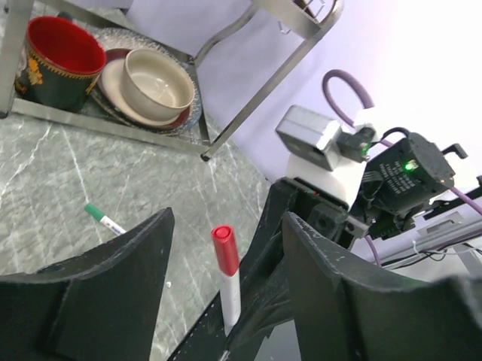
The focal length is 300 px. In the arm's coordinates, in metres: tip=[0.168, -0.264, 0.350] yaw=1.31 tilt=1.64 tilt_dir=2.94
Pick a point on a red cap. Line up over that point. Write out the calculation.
Red cap: pixel (221, 235)
Going straight down, the gripper lands at: (214, 228)
Error right in the picture ≈ 0.005 m
Error up in the picture ≈ -0.002 m
Picture right, in the arm's axes = (cos(yaw), sin(yaw)) = (cos(1.31), sin(1.31)) = (0.258, 0.966)
Picture up, in the arm's axes = (-sin(yaw), cos(yaw)) = (-0.966, 0.258)
Move = error right × picture right + error up × picture up = 0.005 × (0.258, 0.966) + (-0.002) × (-0.966, 0.258) = (0.003, 0.004) m
Target = tip + move = (0.168, -0.264) + (0.003, 0.004) = (0.171, -0.260) m
Distance to move = √(0.003² + 0.004²) = 0.005 m
Lined up before the move (within 0.02 m)? 0.005 < 0.02, so yes
